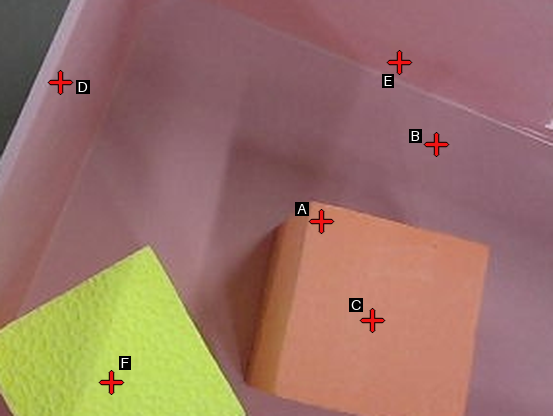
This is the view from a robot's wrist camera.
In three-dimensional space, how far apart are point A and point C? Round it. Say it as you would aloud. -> Three centimetres.
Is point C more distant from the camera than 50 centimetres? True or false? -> False.
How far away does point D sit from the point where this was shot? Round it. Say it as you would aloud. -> Twenty-six centimetres.
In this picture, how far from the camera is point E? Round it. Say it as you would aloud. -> Thirty-six centimetres.
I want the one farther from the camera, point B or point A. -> Point B.
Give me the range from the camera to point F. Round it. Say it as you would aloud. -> Twenty-seven centimetres.
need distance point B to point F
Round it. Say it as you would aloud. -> Seventeen centimetres.
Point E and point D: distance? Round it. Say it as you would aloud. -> Fifteen centimetres.
